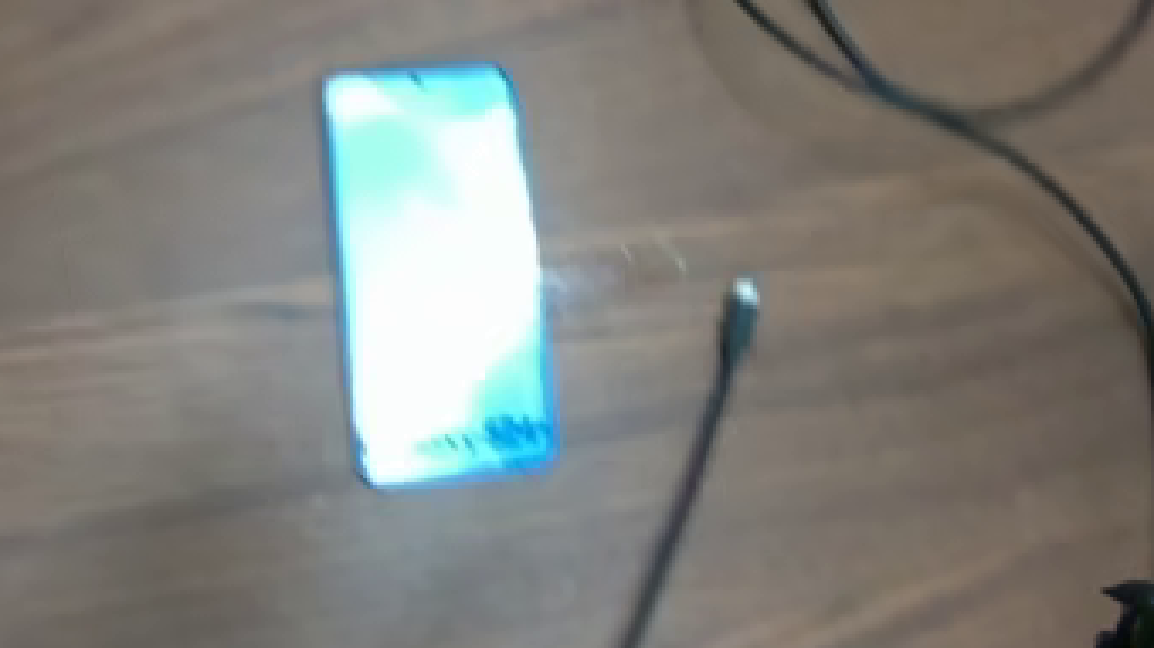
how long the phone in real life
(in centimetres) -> 16.1 centimeters
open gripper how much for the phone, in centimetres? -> 7.7 centimeters
